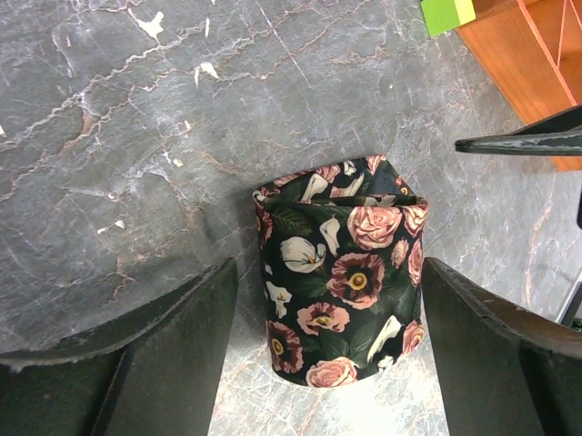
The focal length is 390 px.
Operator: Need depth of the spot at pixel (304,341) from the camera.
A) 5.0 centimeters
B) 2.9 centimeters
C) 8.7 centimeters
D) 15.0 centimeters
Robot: D
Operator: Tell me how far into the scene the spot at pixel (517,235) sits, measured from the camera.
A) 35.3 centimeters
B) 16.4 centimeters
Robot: A
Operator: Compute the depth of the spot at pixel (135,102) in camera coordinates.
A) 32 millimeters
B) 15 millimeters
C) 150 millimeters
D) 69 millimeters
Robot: C
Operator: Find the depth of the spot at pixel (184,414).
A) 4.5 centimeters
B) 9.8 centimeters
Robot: B
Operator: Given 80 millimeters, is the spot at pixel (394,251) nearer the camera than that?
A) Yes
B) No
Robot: B
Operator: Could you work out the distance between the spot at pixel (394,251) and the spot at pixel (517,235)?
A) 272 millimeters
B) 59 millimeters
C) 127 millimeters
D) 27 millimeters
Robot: A
